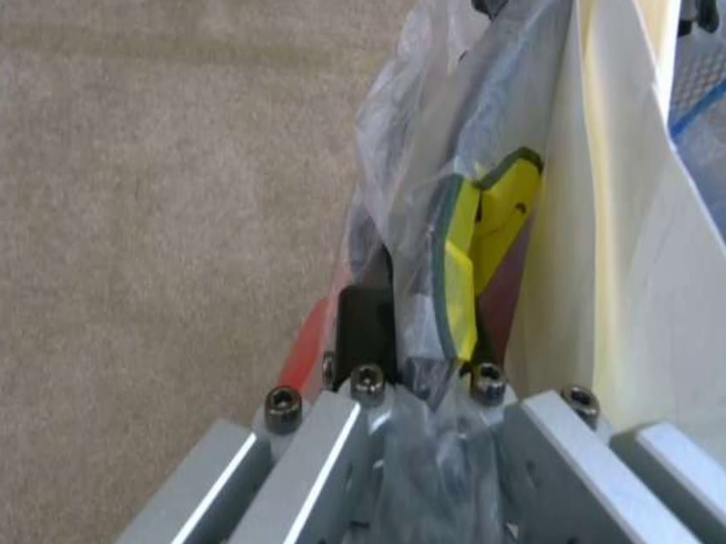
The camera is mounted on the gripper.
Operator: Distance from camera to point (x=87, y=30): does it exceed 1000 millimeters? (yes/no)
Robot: no
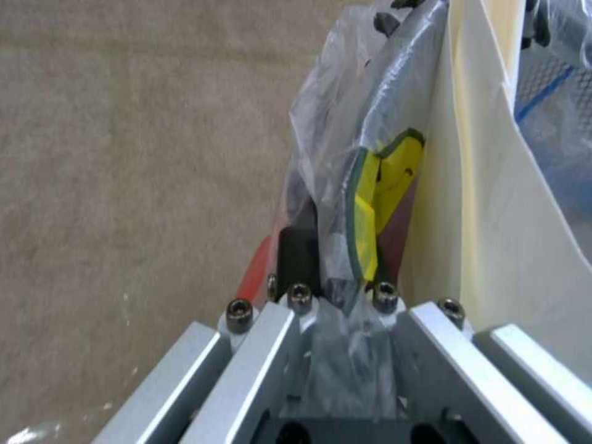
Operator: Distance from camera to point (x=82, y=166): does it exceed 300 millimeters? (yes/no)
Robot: yes
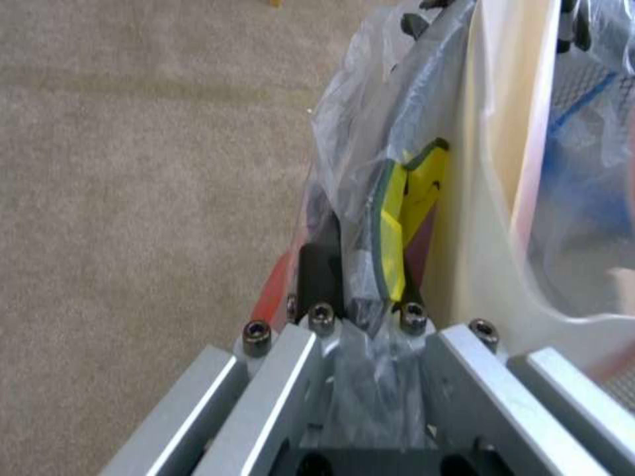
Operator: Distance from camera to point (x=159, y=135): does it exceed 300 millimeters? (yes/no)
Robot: yes
